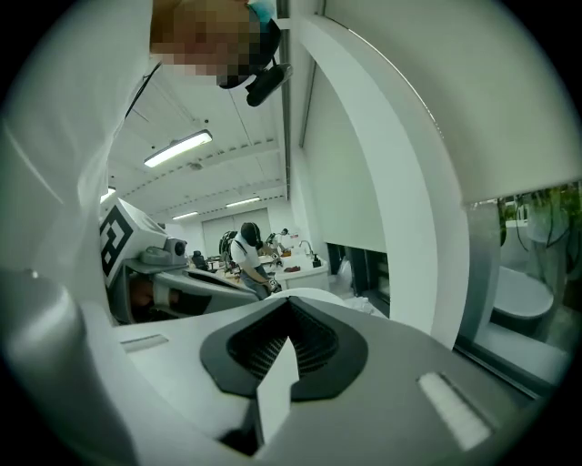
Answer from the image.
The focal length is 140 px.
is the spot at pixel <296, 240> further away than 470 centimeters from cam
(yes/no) no
